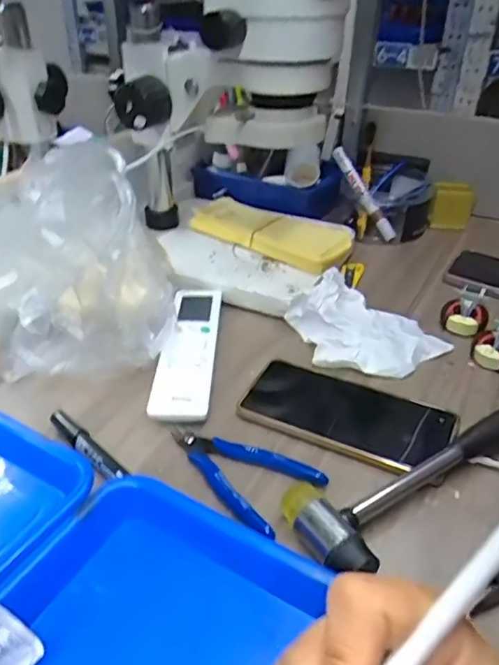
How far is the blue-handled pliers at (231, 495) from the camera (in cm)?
41.7
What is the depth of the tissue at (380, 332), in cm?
53.5
